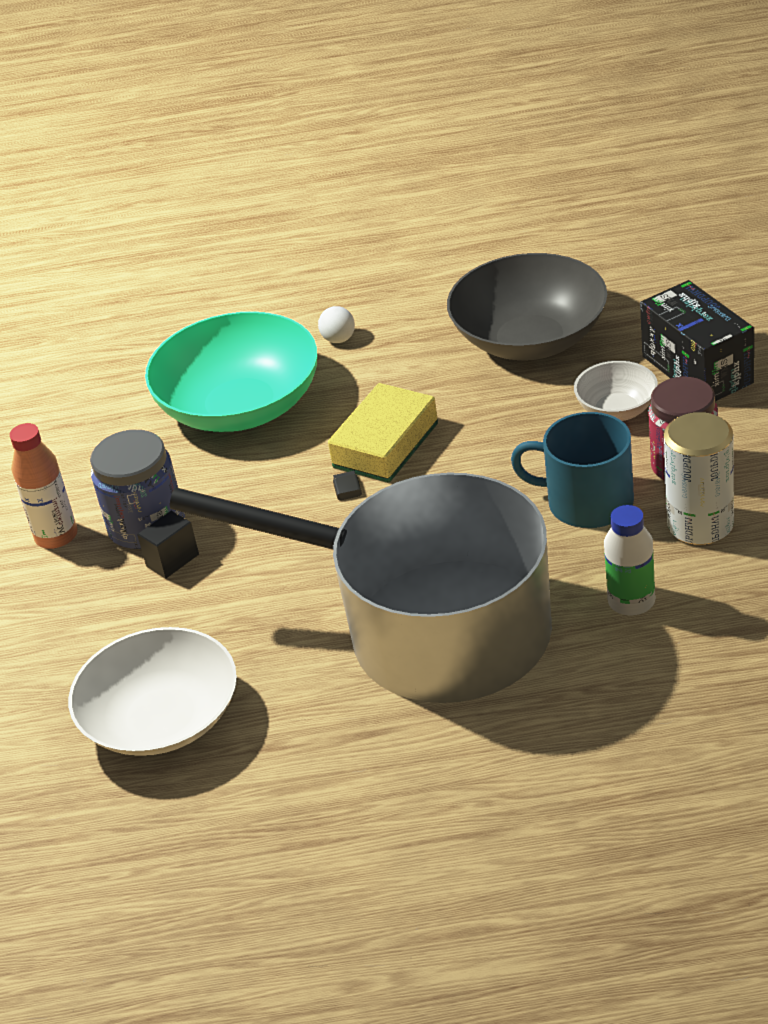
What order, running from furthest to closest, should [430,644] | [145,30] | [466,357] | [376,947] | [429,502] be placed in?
[145,30] > [466,357] > [429,502] > [430,644] > [376,947]

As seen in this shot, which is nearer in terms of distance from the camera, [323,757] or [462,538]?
[323,757]

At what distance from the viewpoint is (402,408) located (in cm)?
207.4

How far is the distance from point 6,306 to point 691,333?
2.867 ft

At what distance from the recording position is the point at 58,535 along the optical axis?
2018mm

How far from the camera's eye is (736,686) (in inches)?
69.20

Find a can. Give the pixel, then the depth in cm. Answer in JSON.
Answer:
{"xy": [699, 478], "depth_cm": 184.6}

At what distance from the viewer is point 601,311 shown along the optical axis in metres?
2.137

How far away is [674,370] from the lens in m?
2.099

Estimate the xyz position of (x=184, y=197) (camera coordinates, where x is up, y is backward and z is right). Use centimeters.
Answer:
(41.6, -254.1, -26.4)

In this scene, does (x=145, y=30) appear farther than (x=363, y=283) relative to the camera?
Yes

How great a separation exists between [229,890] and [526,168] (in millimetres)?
1182

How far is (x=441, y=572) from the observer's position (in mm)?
1918

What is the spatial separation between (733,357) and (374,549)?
0.466 metres

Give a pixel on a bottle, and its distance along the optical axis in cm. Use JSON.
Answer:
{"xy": [629, 562], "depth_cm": 180.0}

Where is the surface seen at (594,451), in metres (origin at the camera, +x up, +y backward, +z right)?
(0.063, -1.988, 0.218)

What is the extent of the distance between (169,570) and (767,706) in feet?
2.042

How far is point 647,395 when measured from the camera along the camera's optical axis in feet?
6.813

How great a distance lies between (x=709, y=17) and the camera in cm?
273.9
